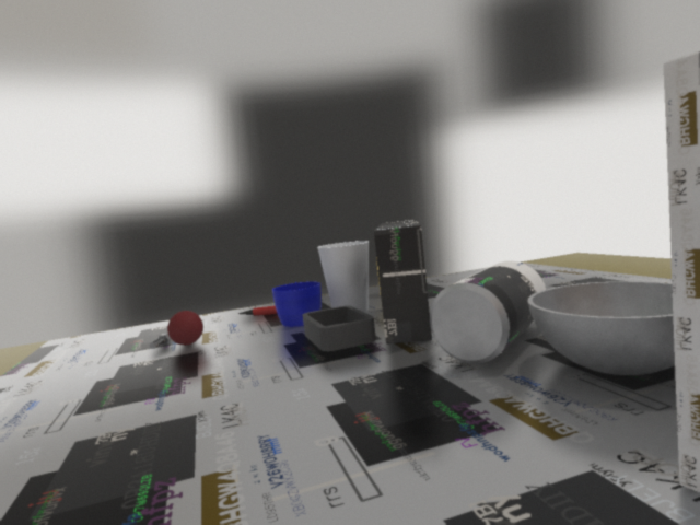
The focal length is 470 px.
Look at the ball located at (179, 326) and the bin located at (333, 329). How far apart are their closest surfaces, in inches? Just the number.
4.7
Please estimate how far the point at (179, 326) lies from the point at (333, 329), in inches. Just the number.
7.4
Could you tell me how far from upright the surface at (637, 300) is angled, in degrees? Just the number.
19
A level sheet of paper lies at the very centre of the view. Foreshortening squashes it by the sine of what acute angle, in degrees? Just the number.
6
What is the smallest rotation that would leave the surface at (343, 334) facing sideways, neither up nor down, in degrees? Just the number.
0
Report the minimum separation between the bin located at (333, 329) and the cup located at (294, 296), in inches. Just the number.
1.3
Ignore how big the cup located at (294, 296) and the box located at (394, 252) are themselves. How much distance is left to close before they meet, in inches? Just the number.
3.2
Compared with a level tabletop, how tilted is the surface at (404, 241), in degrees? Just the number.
90
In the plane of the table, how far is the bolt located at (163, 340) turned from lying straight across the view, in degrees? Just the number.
82
